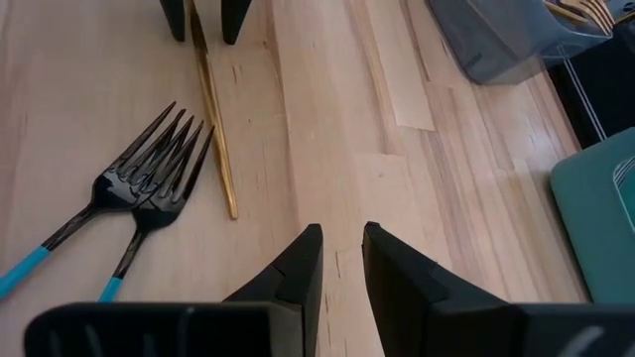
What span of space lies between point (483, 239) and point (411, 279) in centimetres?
20.9

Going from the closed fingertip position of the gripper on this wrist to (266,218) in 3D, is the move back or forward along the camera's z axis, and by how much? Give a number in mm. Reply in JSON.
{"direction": "forward", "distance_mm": 63}

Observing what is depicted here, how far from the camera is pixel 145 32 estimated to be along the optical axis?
179 millimetres

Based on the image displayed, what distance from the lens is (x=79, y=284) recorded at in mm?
127

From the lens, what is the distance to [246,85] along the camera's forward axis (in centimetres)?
19.7

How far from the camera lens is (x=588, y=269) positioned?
0.28m

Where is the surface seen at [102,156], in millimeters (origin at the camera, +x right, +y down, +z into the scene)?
(-99, -11, 147)

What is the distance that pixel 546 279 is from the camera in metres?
0.26

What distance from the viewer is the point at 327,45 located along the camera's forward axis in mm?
244

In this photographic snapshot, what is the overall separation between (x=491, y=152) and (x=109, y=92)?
0.971ft

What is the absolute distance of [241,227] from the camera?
0.17 metres

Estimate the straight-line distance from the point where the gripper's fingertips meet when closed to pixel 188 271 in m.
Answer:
0.08

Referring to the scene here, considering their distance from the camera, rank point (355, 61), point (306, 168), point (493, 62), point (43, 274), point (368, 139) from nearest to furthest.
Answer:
point (43, 274), point (306, 168), point (368, 139), point (355, 61), point (493, 62)

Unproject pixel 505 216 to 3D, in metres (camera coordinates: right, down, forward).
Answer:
(0.159, 0.030, 0.269)

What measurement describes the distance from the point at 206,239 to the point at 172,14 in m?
0.12

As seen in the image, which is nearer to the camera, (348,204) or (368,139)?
(348,204)

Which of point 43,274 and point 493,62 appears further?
point 493,62

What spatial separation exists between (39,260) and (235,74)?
13.4cm

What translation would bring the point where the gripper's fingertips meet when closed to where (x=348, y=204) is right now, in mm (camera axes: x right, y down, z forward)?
(10, -3, 91)

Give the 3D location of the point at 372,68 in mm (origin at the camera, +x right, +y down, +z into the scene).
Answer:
(45, -90, 258)

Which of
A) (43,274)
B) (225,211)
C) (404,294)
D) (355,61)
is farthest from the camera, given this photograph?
(355,61)

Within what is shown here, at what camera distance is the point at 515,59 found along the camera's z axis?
11.29 inches

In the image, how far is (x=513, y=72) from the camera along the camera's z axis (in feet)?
1.04

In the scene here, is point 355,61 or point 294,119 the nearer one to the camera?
point 294,119

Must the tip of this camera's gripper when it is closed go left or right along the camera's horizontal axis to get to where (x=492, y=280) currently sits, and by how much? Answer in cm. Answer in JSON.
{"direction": "right", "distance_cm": 11.9}

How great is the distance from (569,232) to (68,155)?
375 millimetres

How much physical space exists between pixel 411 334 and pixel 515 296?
0.22m
